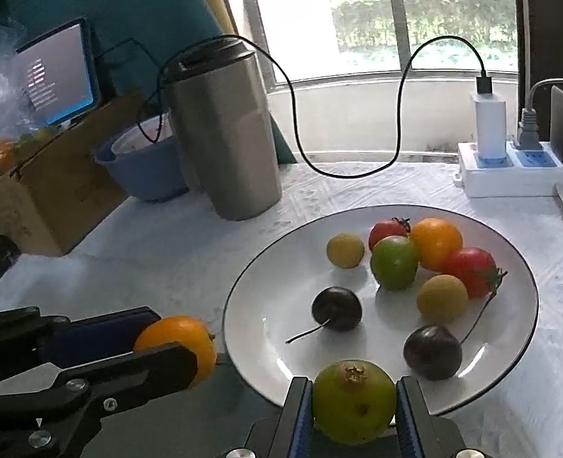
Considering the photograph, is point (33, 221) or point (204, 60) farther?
point (33, 221)

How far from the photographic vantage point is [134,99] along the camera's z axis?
0.51m

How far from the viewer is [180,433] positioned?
0.18 metres

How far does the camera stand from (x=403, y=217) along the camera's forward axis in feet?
0.84

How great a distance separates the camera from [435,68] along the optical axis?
1626mm

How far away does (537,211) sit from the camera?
0.26 meters

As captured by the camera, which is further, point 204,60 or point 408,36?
point 408,36

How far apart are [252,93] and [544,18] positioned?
0.982 ft

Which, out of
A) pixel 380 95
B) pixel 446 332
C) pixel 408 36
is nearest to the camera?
pixel 446 332

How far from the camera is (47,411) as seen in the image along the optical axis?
0.08m

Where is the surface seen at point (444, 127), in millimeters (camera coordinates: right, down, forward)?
(760, -516, 1659)

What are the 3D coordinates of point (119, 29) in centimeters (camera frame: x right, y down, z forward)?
(-26.2, -31.3, 48.7)

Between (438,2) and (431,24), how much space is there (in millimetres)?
118

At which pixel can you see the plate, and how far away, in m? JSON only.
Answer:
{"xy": [261, 280], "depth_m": 0.243}

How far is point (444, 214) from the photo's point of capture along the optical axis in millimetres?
240

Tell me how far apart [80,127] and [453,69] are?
1698mm

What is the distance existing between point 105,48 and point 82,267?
354mm

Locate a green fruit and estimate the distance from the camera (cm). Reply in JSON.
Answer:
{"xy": [353, 401], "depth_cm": 10.1}

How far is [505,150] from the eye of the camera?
0.29 metres
